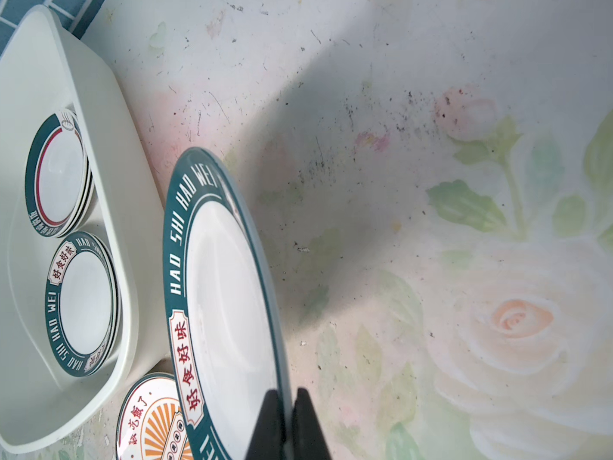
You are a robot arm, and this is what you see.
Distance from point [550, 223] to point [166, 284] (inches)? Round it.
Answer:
10 in
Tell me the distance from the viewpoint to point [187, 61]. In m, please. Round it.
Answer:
0.35 m
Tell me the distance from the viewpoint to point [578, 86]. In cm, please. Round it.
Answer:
20 cm
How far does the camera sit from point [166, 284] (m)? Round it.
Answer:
0.21 m
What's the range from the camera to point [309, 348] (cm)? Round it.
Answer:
25 cm
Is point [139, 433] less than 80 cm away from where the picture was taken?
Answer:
yes
